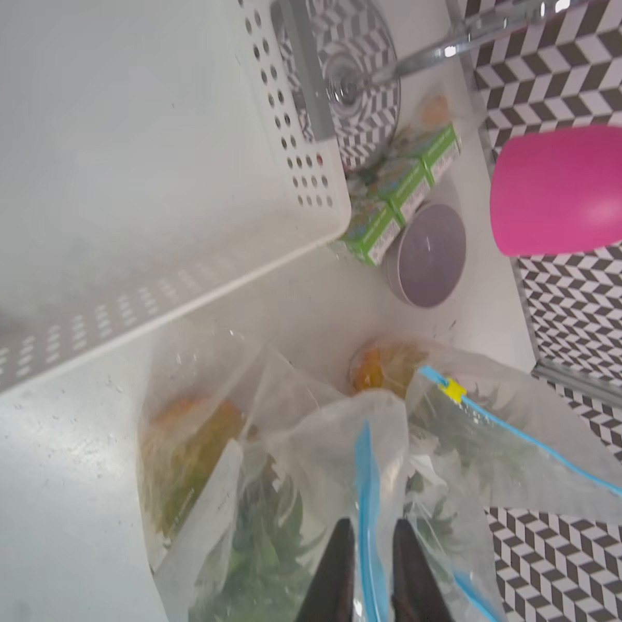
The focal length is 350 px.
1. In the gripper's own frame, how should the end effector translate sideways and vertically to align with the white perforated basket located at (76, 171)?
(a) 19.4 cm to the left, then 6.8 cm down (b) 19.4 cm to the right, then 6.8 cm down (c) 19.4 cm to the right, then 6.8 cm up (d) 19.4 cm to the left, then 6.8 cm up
(d) 19.4 cm to the left, then 6.8 cm up
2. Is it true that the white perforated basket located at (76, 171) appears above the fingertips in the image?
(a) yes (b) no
(a) yes
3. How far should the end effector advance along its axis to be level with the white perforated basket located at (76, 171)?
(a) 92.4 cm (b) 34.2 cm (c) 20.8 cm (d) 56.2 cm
(c) 20.8 cm
